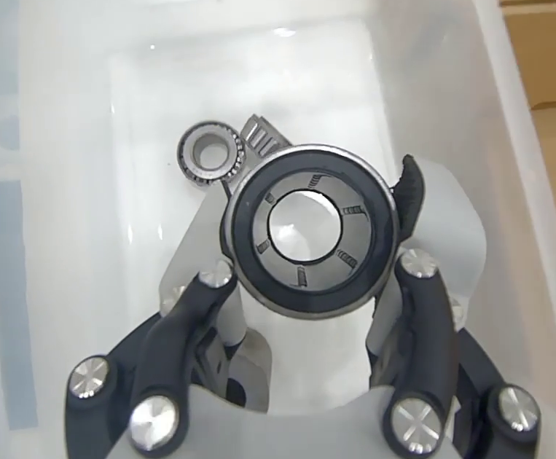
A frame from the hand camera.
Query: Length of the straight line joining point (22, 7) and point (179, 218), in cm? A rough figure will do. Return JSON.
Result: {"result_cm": 12}
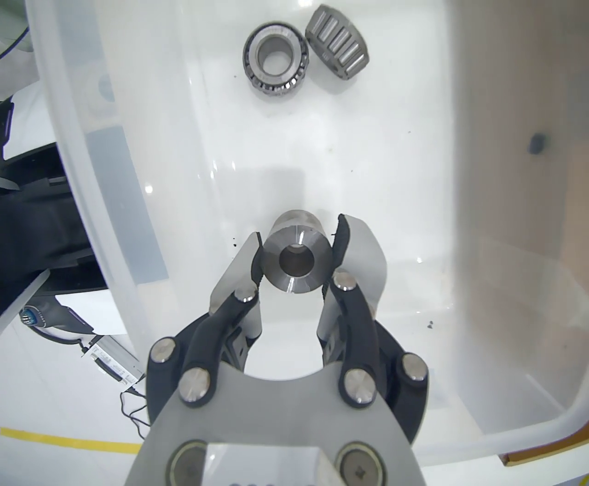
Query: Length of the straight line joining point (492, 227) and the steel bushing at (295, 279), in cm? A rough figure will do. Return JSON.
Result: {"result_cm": 12}
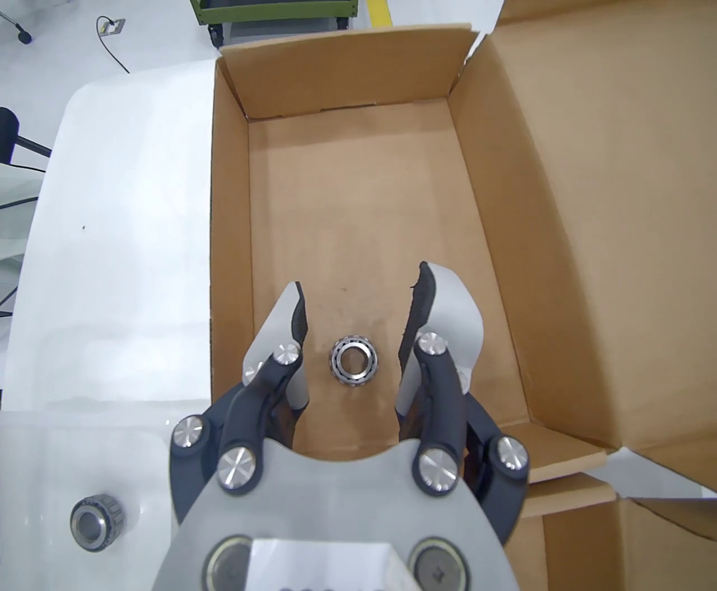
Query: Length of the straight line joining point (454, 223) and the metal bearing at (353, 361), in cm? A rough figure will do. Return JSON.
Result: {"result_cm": 14}
